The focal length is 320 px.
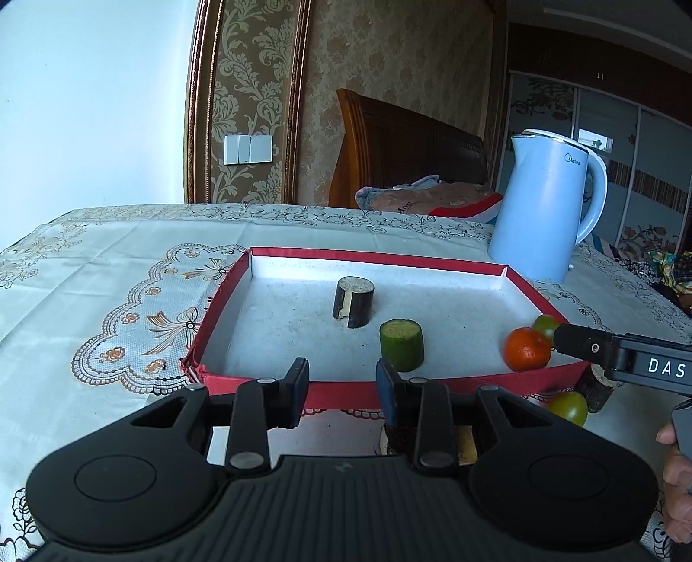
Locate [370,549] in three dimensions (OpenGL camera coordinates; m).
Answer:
(0.004, -0.040, -0.038)

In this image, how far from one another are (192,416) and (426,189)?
57.15 inches

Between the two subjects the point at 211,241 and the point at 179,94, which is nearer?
the point at 211,241

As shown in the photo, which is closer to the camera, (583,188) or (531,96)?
(583,188)

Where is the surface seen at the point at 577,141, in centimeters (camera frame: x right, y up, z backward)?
(248.9, 155.0, -248.6)

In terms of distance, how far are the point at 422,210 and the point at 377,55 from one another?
2.653 feet

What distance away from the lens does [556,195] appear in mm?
397

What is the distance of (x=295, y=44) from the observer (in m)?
0.853

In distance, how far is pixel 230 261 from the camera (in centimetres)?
38.1

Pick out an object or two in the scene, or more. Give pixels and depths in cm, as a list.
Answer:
- light blue kettle (545, 207): 41.0 cm
- green tomato (546, 327): 26.6 cm
- patterned tablecloth (108, 276): 31.6 cm
- red-rimmed tray (346, 391): 18.6 cm

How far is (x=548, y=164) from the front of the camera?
0.388 m

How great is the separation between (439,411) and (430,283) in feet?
0.991

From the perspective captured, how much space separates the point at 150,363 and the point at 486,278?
1.221 feet

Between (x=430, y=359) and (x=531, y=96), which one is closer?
(x=430, y=359)

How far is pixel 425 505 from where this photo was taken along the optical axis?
47mm

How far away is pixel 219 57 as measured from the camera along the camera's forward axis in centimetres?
69.6

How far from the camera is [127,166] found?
2.292 ft

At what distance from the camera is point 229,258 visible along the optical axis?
388 mm
